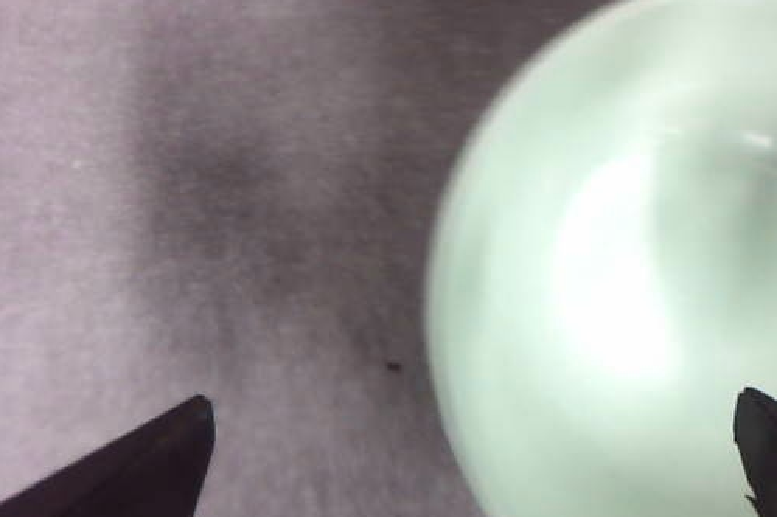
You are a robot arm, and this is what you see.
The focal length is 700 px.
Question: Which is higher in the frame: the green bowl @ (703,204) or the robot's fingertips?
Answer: the green bowl @ (703,204)

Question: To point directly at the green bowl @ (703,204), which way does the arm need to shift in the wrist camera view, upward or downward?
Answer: up

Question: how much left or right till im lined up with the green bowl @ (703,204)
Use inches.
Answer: right: 2.4 inches

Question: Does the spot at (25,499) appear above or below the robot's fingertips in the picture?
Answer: below

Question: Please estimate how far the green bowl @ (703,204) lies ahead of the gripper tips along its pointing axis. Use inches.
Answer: 3.3 inches

